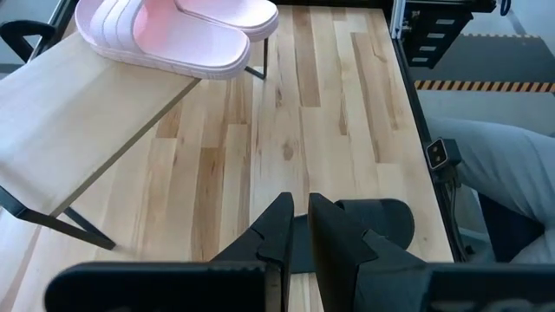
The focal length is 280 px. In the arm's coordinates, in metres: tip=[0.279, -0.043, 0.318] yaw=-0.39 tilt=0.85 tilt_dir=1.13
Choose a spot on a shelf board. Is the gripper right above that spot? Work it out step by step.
Shelf board: at (82, 113)
Where the gripper would land: (275, 283)
Offset right in the image: about -0.243 m
Offset up in the image: about 0.177 m
Image right, in the arm's axes = (cos(yaw), sin(yaw)) = (cos(-0.39), sin(-0.39)) = (0.925, -0.380)
Image up, in the arm's axes = (-sin(yaw), cos(yaw)) = (0.380, 0.925)
Move = offset right * image right + offset up * image up = -0.243 * (0.925, -0.380) + 0.177 * (0.380, 0.925) = (-0.158, 0.256) m
Goal = tip + move = (0.279, -0.043) + (-0.158, 0.256) = (0.121, 0.213) m
Distance to move = sqrt((-0.158)^2 + 0.256^2) = 0.301 m
Lined up (within 0.02 m)? 0.301 >= 0.02, so no
